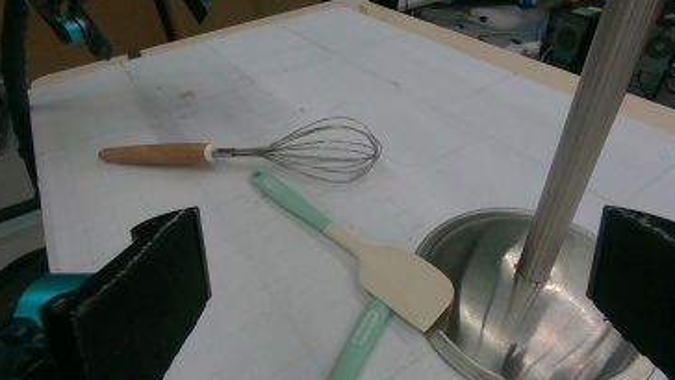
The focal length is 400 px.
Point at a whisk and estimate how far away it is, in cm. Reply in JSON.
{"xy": [331, 151], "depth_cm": 38.5}
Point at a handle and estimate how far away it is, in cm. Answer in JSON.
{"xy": [371, 321], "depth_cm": 23.7}
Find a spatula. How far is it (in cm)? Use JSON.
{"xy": [401, 278], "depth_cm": 25.3}
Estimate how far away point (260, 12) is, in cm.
190.9
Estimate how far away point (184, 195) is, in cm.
34.7
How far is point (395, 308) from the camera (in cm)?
23.9
